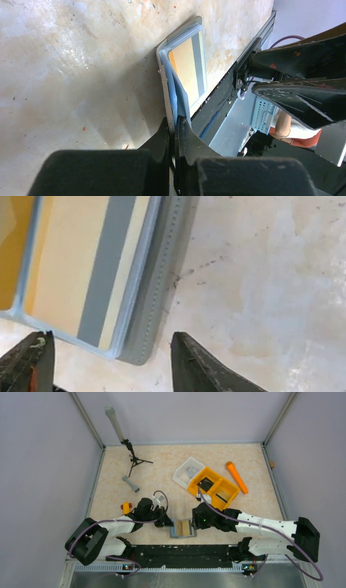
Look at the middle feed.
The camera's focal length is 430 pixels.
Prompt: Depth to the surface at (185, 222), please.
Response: 0.205m

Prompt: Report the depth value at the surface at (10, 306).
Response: 0.225m

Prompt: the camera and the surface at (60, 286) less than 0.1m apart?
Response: No

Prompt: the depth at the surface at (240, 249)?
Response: 0.205m

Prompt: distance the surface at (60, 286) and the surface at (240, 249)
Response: 0.094m

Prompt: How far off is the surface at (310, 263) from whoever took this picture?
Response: 0.201m

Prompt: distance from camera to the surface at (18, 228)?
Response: 0.209m

